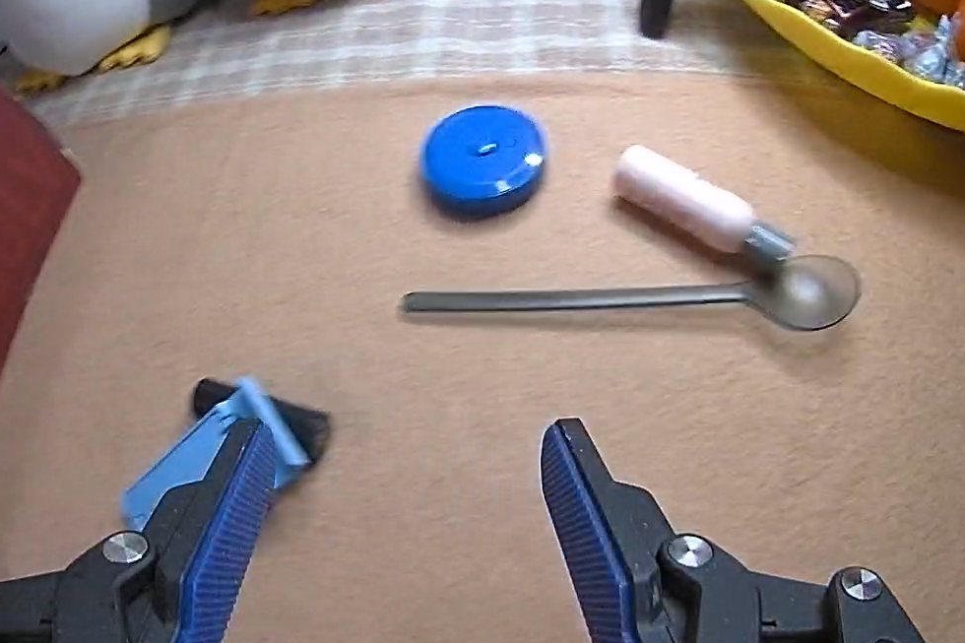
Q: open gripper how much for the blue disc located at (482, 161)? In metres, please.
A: 0.049m
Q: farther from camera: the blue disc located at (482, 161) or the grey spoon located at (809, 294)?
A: The blue disc
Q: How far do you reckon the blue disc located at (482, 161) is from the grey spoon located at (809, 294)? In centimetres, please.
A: 13.2cm
